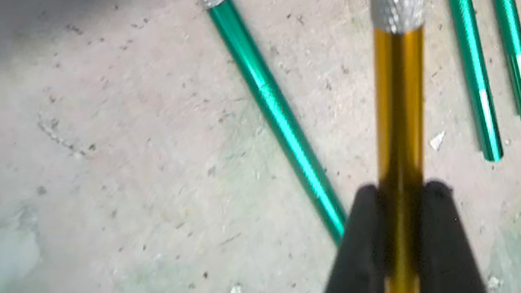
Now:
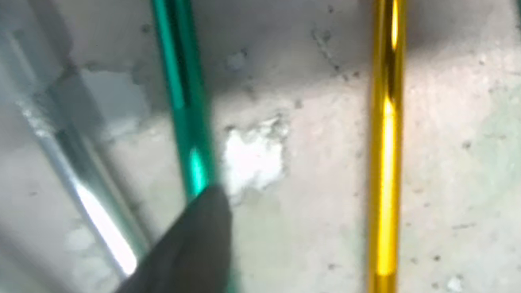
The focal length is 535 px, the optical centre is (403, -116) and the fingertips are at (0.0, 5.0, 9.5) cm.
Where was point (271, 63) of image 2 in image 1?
[4, 163]
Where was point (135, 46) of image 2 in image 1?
out of view
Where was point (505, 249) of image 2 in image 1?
[272, 245]
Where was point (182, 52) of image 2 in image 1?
out of view
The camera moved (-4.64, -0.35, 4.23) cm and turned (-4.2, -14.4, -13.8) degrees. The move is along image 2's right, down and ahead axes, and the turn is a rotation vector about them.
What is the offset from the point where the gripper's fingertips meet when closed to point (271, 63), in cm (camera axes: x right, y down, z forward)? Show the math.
Same point in image 1: (4, 163)
Lens distortion: small
With the camera's turn undone = (4, 163) rotated by (4.2, 14.4, 13.8) degrees = (151, 10)
Parallax in x = 151 − 271 = -120 px
Pixels from centre = 151 − 403 = -252 px
Depth = (focal length × move right − pixels from centre × move ahead) / parallax = (535 × (-4.64) − (-252) × 4.23) / (-120) = (-2482.4 − (-1065.96)) / (-120) = -1416.44 / (-120) = 11.8 cm
Right of the camera ≈ -2.9 cm
Down from the camera ≈ 3.7 cm
From the fingertips = (right, down, depth) − fingertips = (-2.9, 3.7, 11.8) − (0.0, 5.0, 9.5) = (-2.9, -1.3, 2.3) cm
Is that point where the fingertips would close? no
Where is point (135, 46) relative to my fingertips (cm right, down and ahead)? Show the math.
Same point in image 1: out of view, so can't triangulate
Depth by eye ≈ 11.2 cm
Right of the camera ≈ -5.6 cm
Down from the camera ≈ 3.1 cm
From the fingertips = (right, down, depth) − fingertips = (-5.6, 3.1, 11.2) − (0.0, 5.0, 9.5) = (-5.6, -1.9, 1.7) cm
Is that point where the fingertips would close? no
